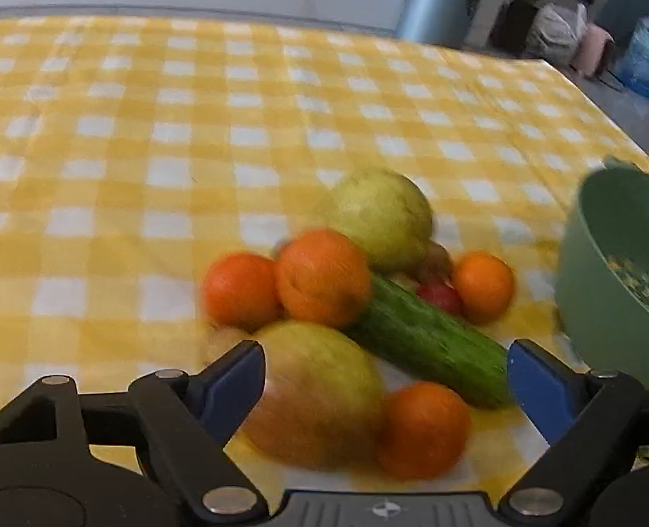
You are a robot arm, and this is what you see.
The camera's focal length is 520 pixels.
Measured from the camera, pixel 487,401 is 10 in away.
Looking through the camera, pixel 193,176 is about 14 in away.
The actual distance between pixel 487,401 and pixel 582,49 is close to 89 in.
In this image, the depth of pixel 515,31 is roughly 76 in.
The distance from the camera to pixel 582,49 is 78 in.
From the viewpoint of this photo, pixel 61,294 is 11 in away.
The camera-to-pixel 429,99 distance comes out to 20 in.
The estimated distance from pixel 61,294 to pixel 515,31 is 84 in.
